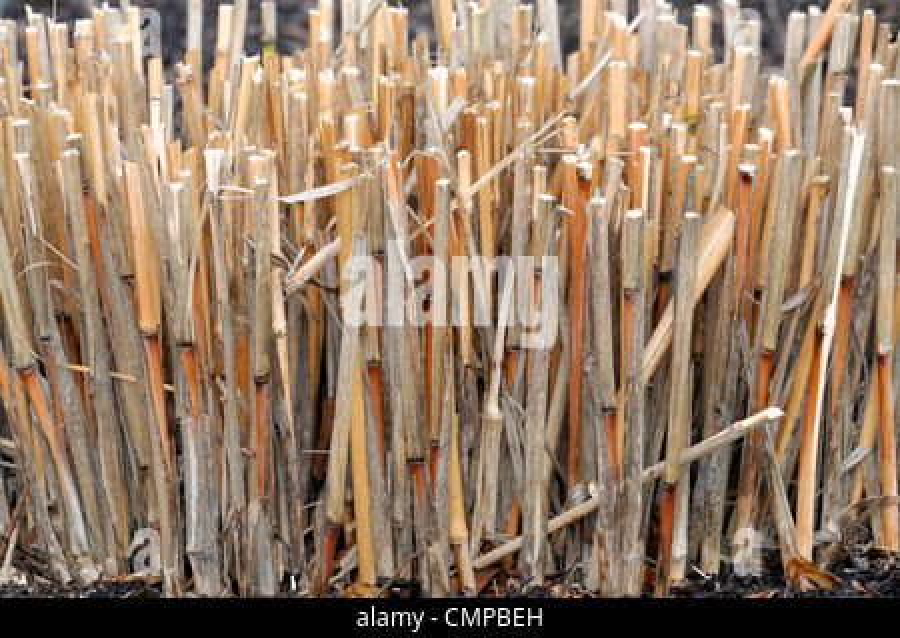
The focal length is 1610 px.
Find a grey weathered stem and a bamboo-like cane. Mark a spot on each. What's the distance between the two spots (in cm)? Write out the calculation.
Grey weathered stem: at (633, 407), depth ≈ 88.3 cm
Bamboo-like cane: at (825, 349), depth ≈ 91.1 cm
Difference in the image plane ≈ 11.6 cm
Depth difference = 91.1 − 88.3 = 2.8 cm
Distance = √(difference in the image plane² + depth difference²) = √(11.6² + 2.8²) = 11.9 cm
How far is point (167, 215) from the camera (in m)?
0.873
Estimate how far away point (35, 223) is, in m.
0.924
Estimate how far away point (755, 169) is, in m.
0.910
